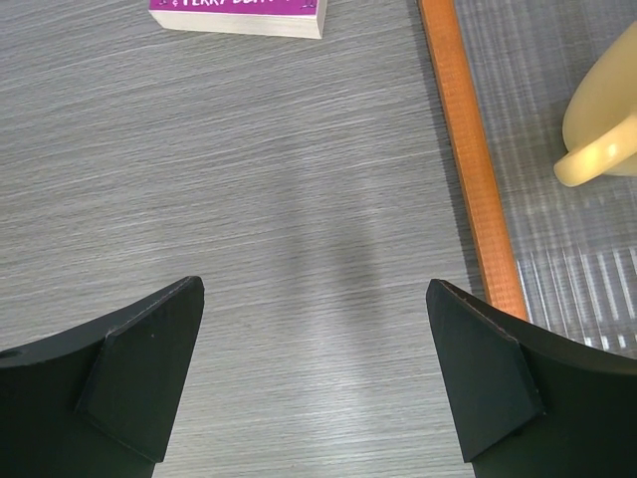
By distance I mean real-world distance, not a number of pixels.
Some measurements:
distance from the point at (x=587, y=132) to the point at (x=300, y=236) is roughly 18.4 cm
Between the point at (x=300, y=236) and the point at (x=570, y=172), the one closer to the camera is the point at (x=570, y=172).
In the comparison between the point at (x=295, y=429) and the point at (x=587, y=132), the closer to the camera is the point at (x=587, y=132).
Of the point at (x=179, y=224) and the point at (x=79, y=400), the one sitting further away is the point at (x=179, y=224).
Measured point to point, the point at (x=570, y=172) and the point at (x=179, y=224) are 25.1 cm apart.
